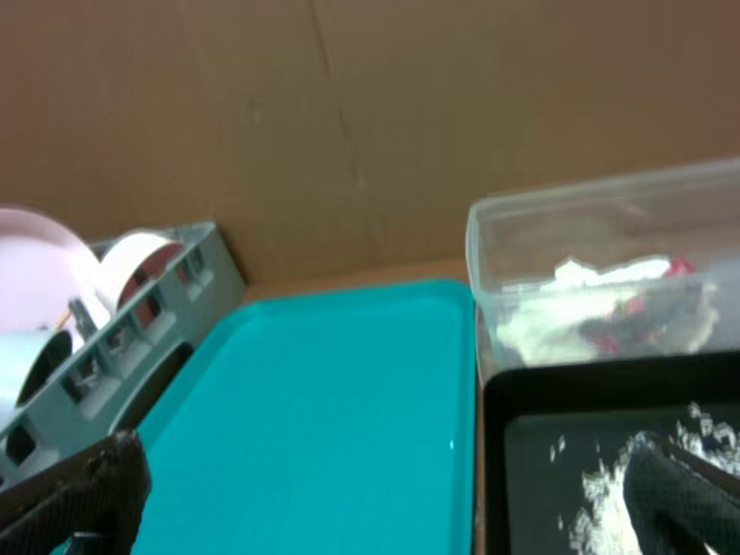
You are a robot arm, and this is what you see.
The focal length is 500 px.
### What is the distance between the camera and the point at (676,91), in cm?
About 50.1cm.

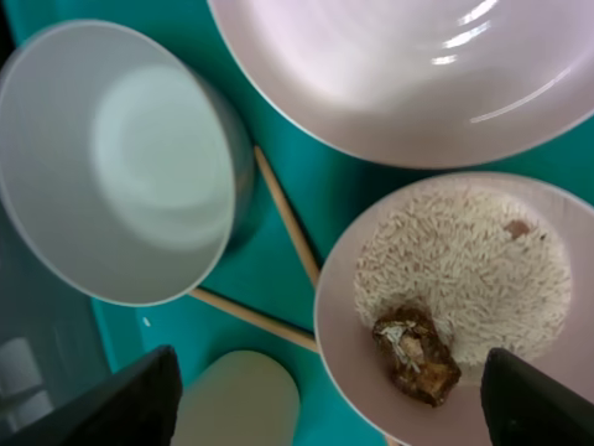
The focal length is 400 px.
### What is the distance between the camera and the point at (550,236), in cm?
About 16.0cm.

